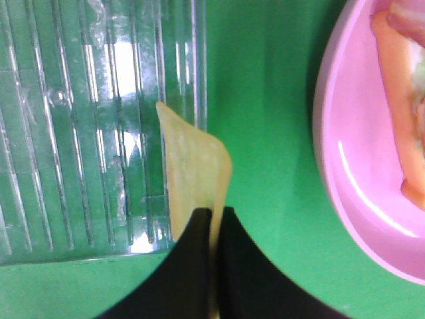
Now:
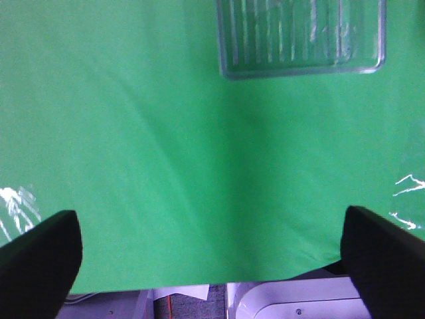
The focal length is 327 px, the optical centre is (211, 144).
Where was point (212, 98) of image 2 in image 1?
out of view
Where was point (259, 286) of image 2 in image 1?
out of view
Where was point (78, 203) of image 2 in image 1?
out of view
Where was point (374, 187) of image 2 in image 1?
out of view
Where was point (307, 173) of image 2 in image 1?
out of view
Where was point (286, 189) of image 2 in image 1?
out of view
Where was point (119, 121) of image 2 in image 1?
out of view
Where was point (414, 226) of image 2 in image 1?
out of view
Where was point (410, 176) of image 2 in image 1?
out of view
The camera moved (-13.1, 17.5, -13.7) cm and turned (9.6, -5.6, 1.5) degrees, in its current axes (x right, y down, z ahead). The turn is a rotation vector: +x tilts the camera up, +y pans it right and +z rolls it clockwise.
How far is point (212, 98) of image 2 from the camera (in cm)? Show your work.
In image 1: out of view, so can't triangulate
Depth by eye ≈ 32.0 cm
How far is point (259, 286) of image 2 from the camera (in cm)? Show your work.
In image 1: out of view, so can't triangulate
Depth by eye ≈ 35.6 cm
